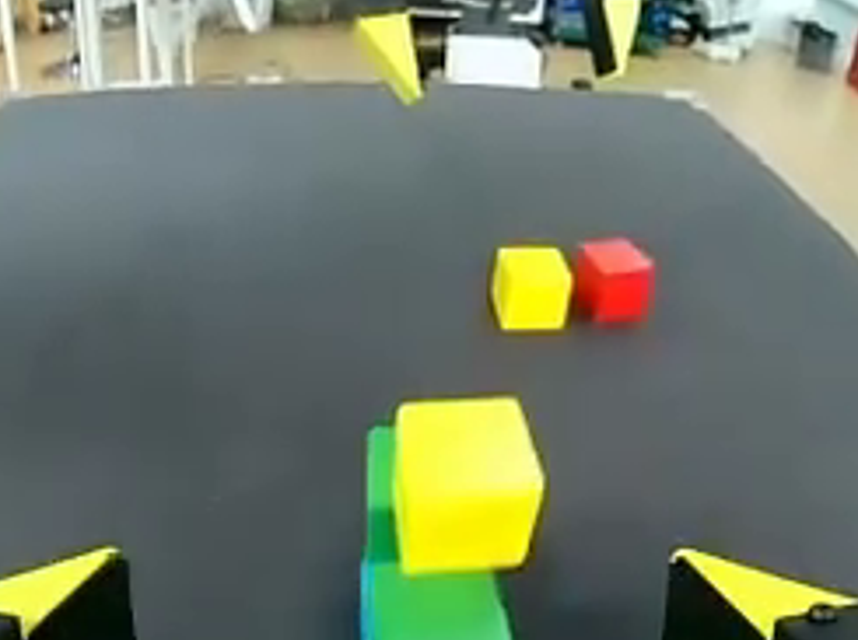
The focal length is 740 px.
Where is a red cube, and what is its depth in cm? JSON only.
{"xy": [618, 274], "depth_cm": 35.4}
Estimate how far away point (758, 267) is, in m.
0.424
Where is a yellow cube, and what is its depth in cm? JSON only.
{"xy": [467, 470], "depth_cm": 16.0}
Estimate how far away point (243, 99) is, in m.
0.602
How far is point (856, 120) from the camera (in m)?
3.269
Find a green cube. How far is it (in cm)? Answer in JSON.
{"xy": [439, 624], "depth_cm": 15.9}
